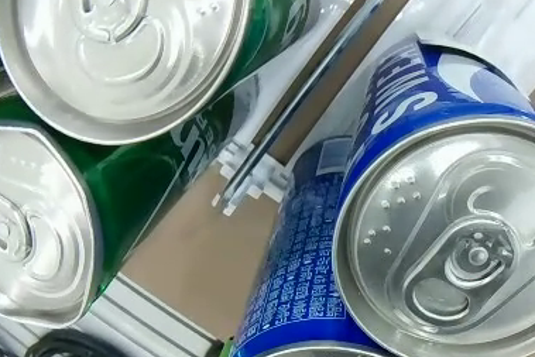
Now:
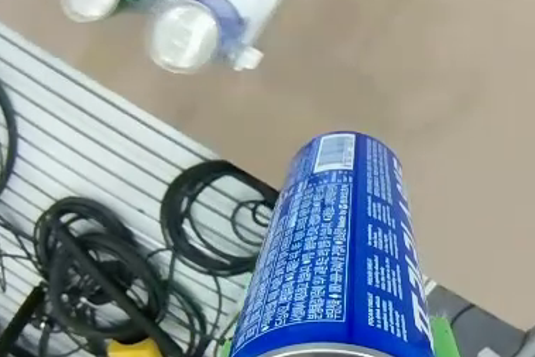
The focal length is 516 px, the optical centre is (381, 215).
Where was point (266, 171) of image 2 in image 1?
out of view
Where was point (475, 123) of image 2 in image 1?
out of view
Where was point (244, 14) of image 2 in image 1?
hidden
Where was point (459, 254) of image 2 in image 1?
out of view
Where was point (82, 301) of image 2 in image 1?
out of view
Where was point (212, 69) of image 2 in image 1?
hidden
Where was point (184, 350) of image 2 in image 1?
out of view
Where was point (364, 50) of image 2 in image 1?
out of view
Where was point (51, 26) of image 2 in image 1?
hidden
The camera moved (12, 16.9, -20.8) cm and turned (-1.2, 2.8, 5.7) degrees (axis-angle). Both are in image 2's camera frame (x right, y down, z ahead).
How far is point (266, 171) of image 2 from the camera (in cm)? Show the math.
In image 1: out of view, so can't triangulate
Depth ≈ 51.3 cm
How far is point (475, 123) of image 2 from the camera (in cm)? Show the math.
In image 1: out of view, so can't triangulate
Depth ≈ 50.9 cm
